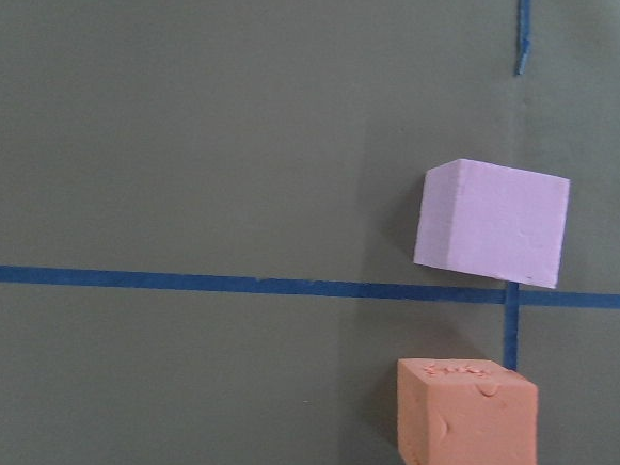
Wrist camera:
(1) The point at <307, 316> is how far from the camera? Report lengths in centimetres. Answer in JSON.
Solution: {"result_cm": 31.2}
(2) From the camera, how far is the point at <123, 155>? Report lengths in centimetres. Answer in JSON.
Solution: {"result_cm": 30.1}
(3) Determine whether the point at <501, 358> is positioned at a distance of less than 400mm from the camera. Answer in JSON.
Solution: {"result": true}
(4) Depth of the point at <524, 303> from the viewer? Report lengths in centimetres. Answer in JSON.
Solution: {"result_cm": 32.4}
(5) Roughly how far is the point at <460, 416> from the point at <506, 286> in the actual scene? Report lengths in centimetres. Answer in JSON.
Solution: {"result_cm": 10.2}
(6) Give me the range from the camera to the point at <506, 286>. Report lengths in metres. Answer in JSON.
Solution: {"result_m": 0.323}
